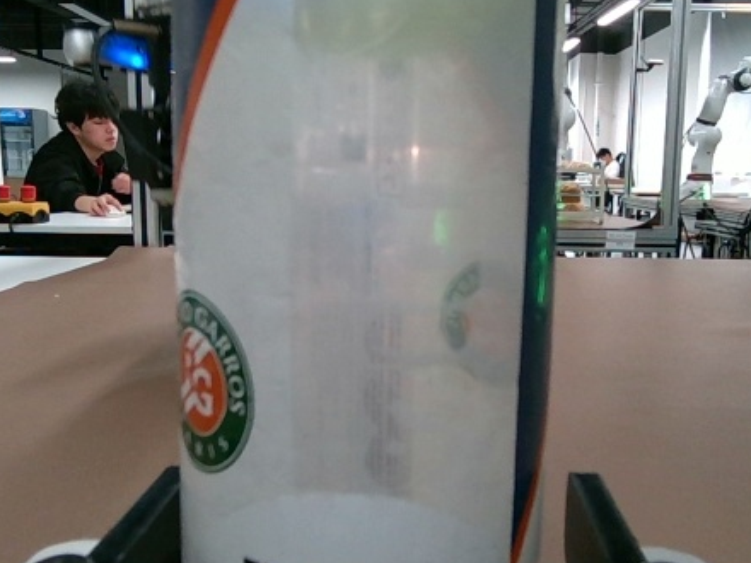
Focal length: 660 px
Figure out the distance from the fingertips to the can near (369, 65). (in cm) Digits only.
11.4
